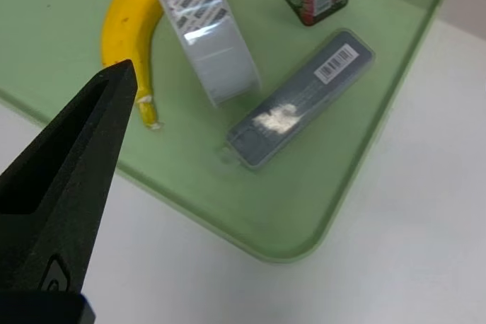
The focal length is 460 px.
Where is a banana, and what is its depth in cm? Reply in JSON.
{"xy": [131, 18], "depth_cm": 34.2}
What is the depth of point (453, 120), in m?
0.343
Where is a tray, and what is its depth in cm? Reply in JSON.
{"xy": [27, 13], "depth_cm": 38.9}
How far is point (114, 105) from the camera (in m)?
0.101
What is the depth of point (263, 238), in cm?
32.5
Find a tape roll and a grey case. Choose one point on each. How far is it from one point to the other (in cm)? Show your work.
Tape roll: pixel (207, 27), depth ≈ 27.1 cm
Grey case: pixel (302, 99), depth ≈ 33.8 cm
Difference across the image ≈ 7.4 cm
Depth difference = 33.8 - 27.1 = 6.7 cm
Total distance = √(difference across the image² + depth difference²) = √(7.4² + 6.7²) = 10.0 cm
